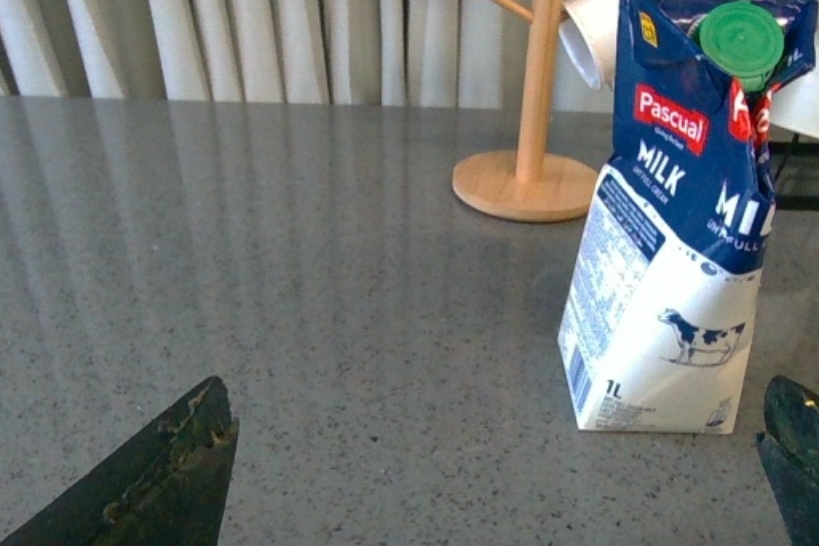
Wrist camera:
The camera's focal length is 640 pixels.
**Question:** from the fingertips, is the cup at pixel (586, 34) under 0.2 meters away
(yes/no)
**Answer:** no

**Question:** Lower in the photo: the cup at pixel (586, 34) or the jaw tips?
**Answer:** the jaw tips

